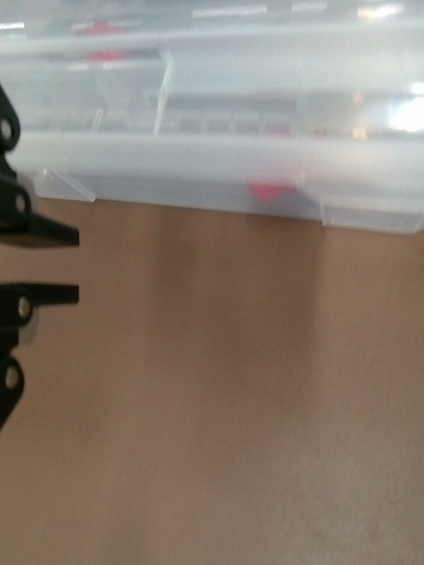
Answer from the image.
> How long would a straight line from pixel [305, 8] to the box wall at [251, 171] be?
About 161 mm
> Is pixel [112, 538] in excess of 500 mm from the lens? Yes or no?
No
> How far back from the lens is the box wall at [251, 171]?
About 186 mm
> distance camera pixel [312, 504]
About 249 mm
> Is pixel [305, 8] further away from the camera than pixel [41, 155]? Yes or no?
Yes
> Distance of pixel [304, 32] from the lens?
About 253 mm
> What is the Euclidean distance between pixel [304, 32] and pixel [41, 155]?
About 172 mm
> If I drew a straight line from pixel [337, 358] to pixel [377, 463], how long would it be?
About 65 mm
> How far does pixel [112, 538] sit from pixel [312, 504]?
About 135 mm
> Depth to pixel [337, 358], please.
About 268 mm
